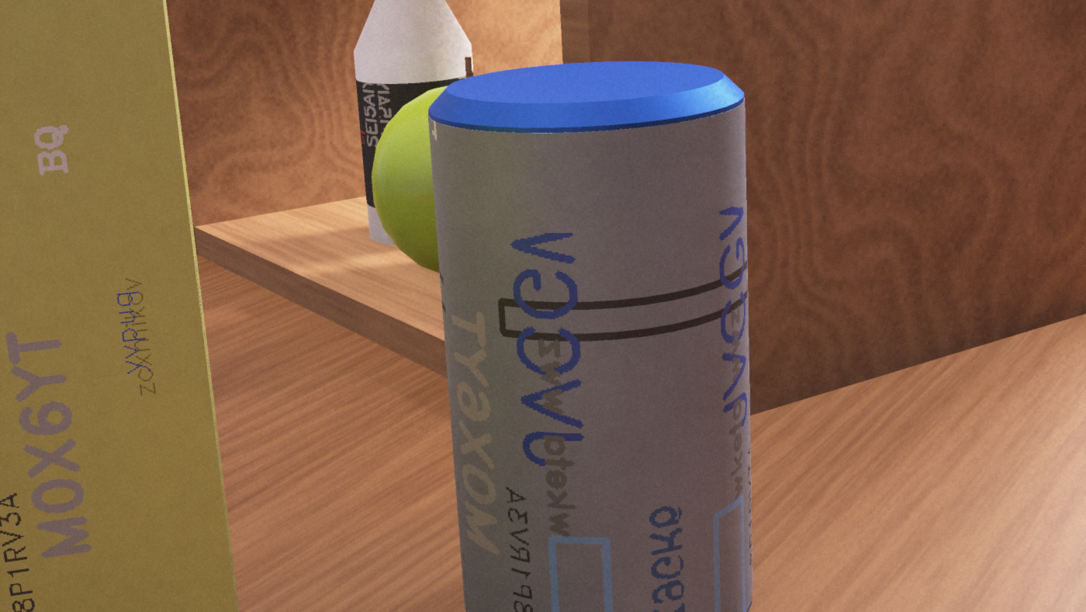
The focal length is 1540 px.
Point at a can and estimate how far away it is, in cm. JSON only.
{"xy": [597, 335], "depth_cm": 30.2}
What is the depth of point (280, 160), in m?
0.722
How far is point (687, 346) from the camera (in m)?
0.308
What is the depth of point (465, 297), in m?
0.314
